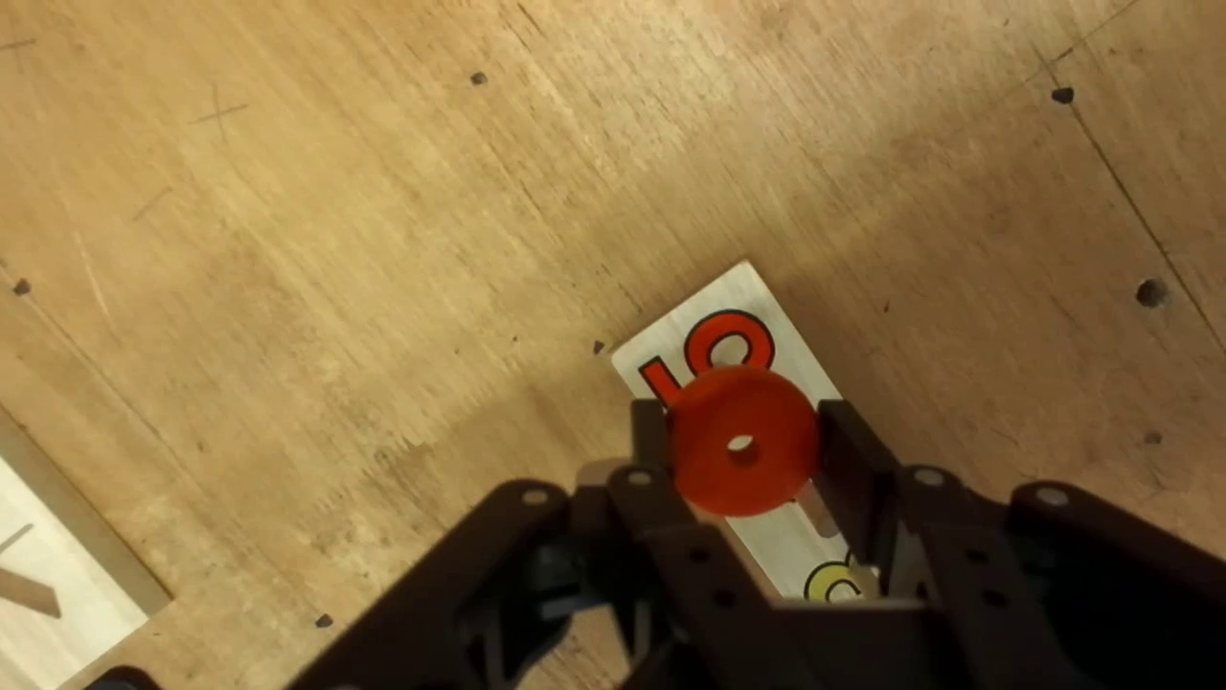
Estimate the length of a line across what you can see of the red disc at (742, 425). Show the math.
Real span ≈ 3.5 cm
Edge pixels: (737, 366), (750, 515)
Span in pixels = √((750 - 737)² + (515 - 366)²) = 150 px
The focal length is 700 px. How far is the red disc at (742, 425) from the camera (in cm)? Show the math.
Distance from the camera = focal length · real span / span in pixels = 700 · 3.5 / 150 = 16.3 cm
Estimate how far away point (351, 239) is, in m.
0.23
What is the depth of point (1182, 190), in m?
0.22
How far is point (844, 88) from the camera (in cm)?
21.7
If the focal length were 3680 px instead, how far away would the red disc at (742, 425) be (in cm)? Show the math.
Distance from the camera = focal length · real span / span in pixels = 3680 · 3.5 / 150 = 85.9 cm
